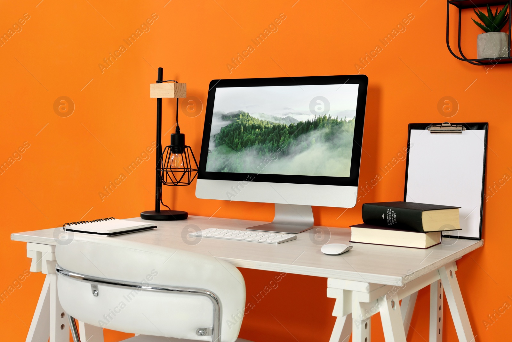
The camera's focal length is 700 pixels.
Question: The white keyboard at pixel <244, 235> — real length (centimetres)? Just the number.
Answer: 30.1

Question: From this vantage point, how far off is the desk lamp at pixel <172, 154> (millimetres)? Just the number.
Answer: 2407

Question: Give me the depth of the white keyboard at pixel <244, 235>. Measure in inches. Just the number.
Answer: 77.3

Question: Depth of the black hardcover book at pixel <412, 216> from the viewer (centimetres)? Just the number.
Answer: 182.8

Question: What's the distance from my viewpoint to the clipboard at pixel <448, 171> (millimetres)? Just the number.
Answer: 2046

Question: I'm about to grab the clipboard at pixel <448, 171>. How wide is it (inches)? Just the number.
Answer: 9.6

